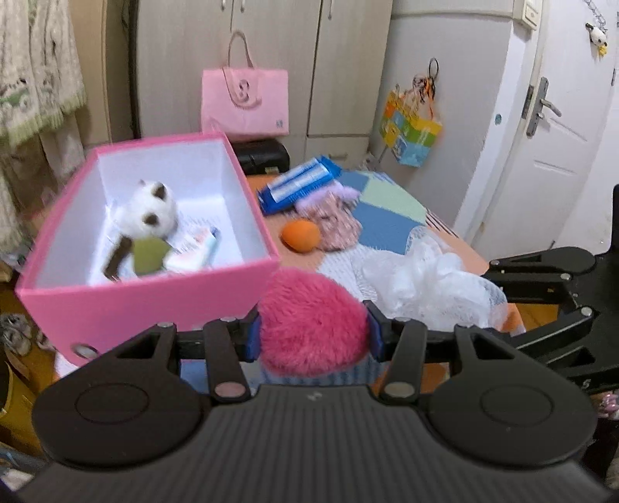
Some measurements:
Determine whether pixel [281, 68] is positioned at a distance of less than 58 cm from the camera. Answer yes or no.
no
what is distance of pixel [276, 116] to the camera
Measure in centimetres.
around 97.9 cm
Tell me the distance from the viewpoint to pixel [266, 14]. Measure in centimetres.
around 83.8 cm
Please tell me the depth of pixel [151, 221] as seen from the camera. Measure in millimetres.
around 307 mm
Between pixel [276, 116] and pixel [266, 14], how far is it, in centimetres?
around 43.0 cm
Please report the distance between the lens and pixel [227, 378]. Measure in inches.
around 2.5 in
